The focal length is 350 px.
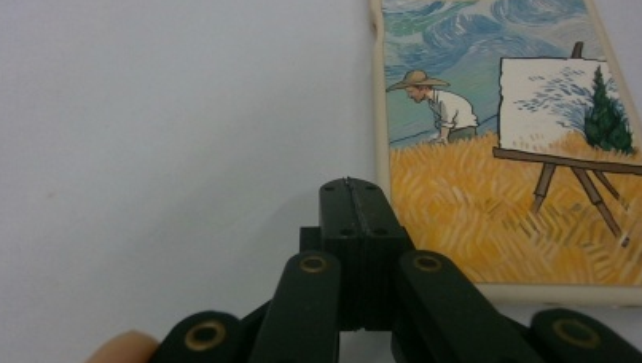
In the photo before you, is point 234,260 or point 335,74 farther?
point 335,74

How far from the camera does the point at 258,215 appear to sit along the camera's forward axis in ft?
0.394

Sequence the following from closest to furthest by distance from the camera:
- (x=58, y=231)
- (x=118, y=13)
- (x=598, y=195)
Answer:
(x=598, y=195), (x=58, y=231), (x=118, y=13)

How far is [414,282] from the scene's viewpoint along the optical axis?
0.062 meters

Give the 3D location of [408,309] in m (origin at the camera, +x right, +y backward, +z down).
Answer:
(0.016, -0.062, 0.023)

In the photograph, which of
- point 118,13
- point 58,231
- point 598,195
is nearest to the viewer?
point 598,195

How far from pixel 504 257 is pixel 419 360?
42mm

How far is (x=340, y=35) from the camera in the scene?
0.496 ft

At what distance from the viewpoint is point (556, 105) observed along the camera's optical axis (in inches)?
4.68

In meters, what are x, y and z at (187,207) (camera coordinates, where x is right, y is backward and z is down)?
(-0.048, -0.124, 0.010)

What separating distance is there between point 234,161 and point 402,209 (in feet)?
0.217

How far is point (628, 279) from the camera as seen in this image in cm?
8.5

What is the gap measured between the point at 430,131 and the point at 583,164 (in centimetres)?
4.9

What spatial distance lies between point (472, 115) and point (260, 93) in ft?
0.269

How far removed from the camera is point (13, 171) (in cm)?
13.9

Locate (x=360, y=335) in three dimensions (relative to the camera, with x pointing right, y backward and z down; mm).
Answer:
(10, -91, 41)

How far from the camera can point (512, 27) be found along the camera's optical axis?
0.136 m

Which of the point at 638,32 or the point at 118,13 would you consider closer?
the point at 638,32

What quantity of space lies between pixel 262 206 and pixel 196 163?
1.29 inches

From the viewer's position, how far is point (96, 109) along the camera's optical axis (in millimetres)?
149

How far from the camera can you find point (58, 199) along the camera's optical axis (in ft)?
0.430

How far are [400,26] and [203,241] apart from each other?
11.5 cm
